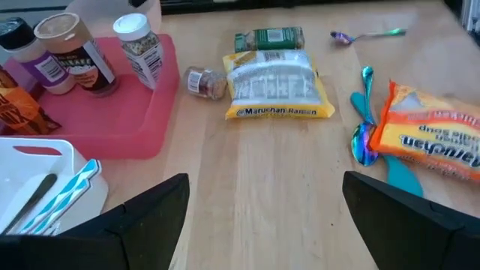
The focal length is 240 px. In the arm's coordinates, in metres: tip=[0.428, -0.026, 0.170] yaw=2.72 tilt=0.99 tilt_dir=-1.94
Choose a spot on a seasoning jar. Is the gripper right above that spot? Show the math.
Seasoning jar: pixel (61, 31)
Spot straight below the gripper: (264, 257)
Error right in the picture ≈ -0.250 m
Error up in the picture ≈ 0.245 m
Picture right, in the arm's axes = (cos(yaw), sin(yaw)) = (cos(2.72), sin(2.72)) = (-0.912, 0.409)
Picture up, in the arm's axes = (-sin(yaw), cos(yaw)) = (-0.409, -0.912)
Move = error right * picture right + error up * picture up = -0.250 * (-0.912, 0.409) + 0.245 * (-0.409, -0.912) = (0.128, -0.326) m
Goal = tip + move = (0.428, -0.026) + (0.128, -0.326) = (0.556, -0.352) m
Length of the move = sqrt(0.128^2 + (-0.326)^2) = 0.350 m
Lined up (within 0.02 m)? 0.350 >= 0.02, so no
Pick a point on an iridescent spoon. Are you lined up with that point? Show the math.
Iridescent spoon: pixel (342, 37)
Spot straight below the gripper: (264, 257)
Error right in the picture ≈ 0.147 m
Error up in the picture ≈ 0.327 m
Picture right, in the arm's axes = (cos(yaw), sin(yaw)) = (cos(2.72), sin(2.72)) = (-0.912, 0.409)
Picture up, in the arm's axes = (-sin(yaw), cos(yaw)) = (-0.409, -0.912)
Move = error right * picture right + error up * picture up = 0.147 * (-0.912, 0.409) + 0.327 * (-0.409, -0.912) = (-0.268, -0.238) m
Goal = tip + move = (0.428, -0.026) + (-0.268, -0.238) = (0.160, -0.264) m
Length of the move = sqrt((-0.268)^2 + (-0.238)^2) = 0.358 m
Lined up (within 0.02 m)? 0.358 >= 0.02, so no
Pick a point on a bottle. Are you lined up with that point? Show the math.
Bottle: pixel (20, 43)
Spot straight below the gripper: (264, 257)
Error right in the picture ≈ -0.323 m
Error up in the picture ≈ 0.251 m
Picture right, in the arm's axes = (cos(yaw), sin(yaw)) = (cos(2.72), sin(2.72)) = (-0.912, 0.409)
Picture up, in the arm's axes = (-sin(yaw), cos(yaw)) = (-0.409, -0.912)
Move = error right * picture right + error up * picture up = -0.323 * (-0.912, 0.409) + 0.251 * (-0.409, -0.912) = (0.192, -0.361) m
Goal = tip + move = (0.428, -0.026) + (0.192, -0.361) = (0.620, -0.387) m
Length of the move = sqrt(0.192^2 + (-0.361)^2) = 0.409 m
Lined up (within 0.02 m)? 0.409 >= 0.02, so no
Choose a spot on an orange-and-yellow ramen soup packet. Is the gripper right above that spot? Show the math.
Orange-and-yellow ramen soup packet: pixel (427, 132)
Spot straight below the gripper: (264, 257)
Error right in the picture ≈ 0.187 m
Error up in the picture ≈ 0.115 m
Picture right, in the arm's axes = (cos(yaw), sin(yaw)) = (cos(2.72), sin(2.72)) = (-0.912, 0.409)
Picture up, in the arm's axes = (-sin(yaw), cos(yaw)) = (-0.409, -0.912)
Move = error right * picture right + error up * picture up = 0.187 * (-0.912, 0.409) + 0.115 * (-0.409, -0.912) = (-0.218, -0.028) m
Goal = tip + move = (0.428, -0.026) + (-0.218, -0.028) = (0.210, -0.054) m
Length of the move = sqrt((-0.218)^2 + (-0.028)^2) = 0.220 m
Lined up (within 0.02 m)? 0.220 >= 0.02, so no
